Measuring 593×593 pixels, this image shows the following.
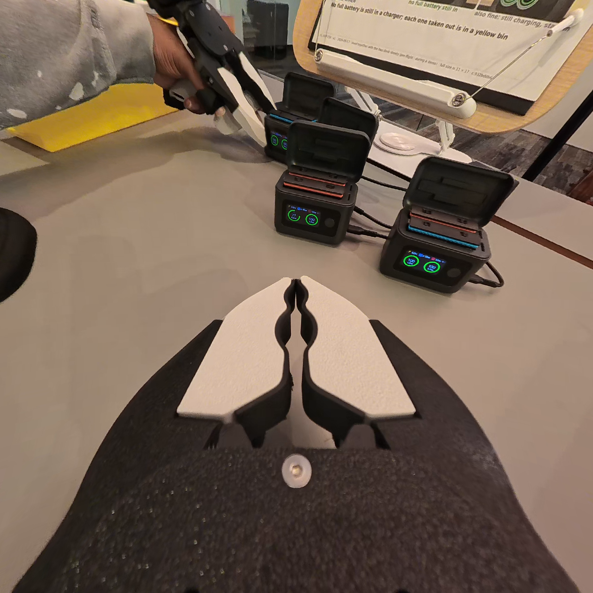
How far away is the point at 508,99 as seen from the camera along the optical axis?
24.4cm

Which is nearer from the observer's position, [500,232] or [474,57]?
[474,57]

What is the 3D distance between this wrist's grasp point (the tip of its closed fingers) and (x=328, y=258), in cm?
11.4

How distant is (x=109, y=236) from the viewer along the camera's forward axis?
24.1 centimetres

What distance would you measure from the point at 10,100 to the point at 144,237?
0.543 feet

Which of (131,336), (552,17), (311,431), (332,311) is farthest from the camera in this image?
(552,17)

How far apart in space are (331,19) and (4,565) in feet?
1.79

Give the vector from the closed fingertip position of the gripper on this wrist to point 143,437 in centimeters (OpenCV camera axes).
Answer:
(-3.6, 4.2, -8.5)

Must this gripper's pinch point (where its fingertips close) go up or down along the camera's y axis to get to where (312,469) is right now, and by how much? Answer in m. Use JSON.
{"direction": "down", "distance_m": 0.043}

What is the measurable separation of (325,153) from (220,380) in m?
0.24

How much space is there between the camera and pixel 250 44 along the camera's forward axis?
353.5 centimetres

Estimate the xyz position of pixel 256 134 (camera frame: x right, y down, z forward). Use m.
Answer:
(-0.052, -0.215, 0.329)

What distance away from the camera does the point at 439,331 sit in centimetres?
20.8

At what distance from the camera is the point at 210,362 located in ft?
0.26

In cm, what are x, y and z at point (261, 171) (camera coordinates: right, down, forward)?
(-4.8, -17.2, 34.2)

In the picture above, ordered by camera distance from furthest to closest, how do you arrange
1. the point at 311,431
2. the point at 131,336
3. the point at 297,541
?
the point at 131,336 → the point at 311,431 → the point at 297,541

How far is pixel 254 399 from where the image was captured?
67mm

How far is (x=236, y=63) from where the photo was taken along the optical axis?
32.2cm

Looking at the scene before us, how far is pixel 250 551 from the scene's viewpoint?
0.04m

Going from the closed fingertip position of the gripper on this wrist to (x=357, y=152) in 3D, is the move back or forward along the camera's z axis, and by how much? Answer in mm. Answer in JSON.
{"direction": "forward", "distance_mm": 90}

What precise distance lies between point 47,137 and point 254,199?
271 millimetres

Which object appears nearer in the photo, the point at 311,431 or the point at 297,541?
the point at 297,541

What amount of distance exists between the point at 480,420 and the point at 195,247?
268 mm

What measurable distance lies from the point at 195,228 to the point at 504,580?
0.28 meters

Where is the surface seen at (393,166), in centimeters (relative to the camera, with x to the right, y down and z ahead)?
(14.7, -19.7, 37.9)

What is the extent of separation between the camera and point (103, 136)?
361 millimetres

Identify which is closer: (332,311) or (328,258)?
(332,311)
